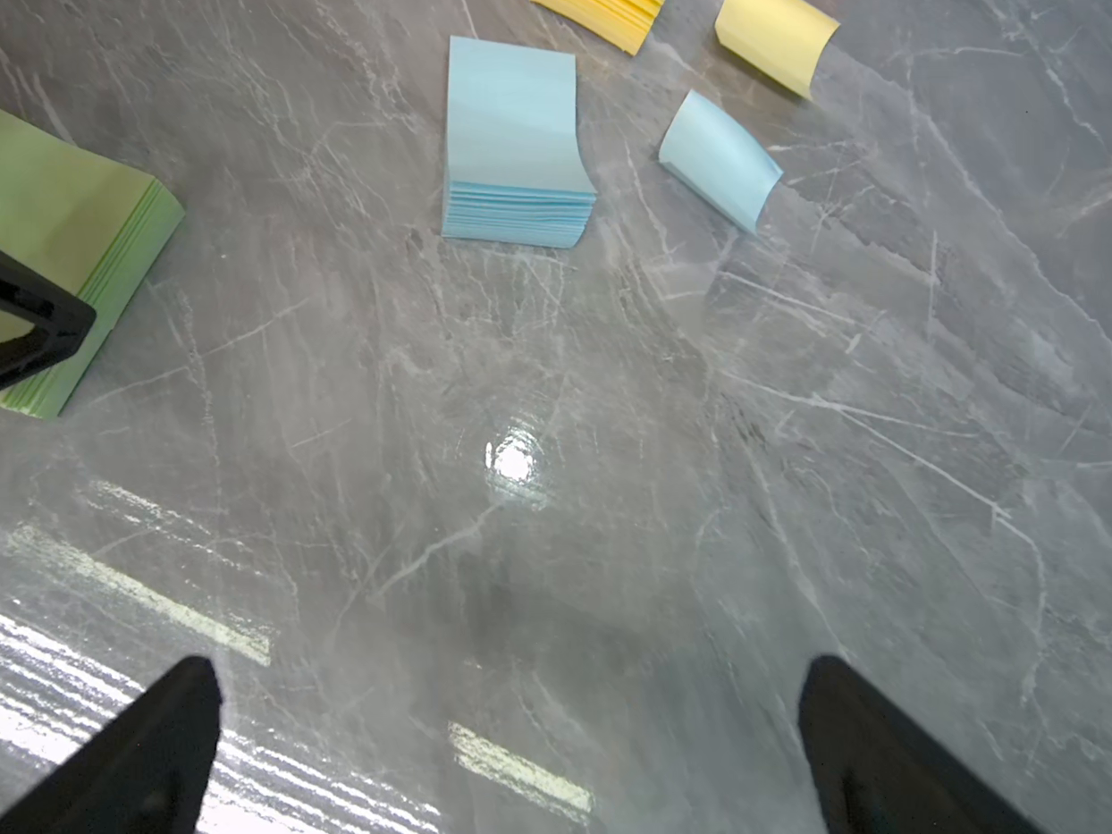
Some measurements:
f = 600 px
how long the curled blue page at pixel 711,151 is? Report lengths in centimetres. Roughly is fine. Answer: I'd guess 5 cm.
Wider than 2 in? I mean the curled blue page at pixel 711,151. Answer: No
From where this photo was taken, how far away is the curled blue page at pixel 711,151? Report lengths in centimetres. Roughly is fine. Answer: The camera is 25 cm from the curled blue page at pixel 711,151.
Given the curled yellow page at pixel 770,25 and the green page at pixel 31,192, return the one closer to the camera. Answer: The nearer one is the green page.
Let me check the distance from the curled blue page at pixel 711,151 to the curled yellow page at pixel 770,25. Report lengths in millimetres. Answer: I'd say 75 mm.
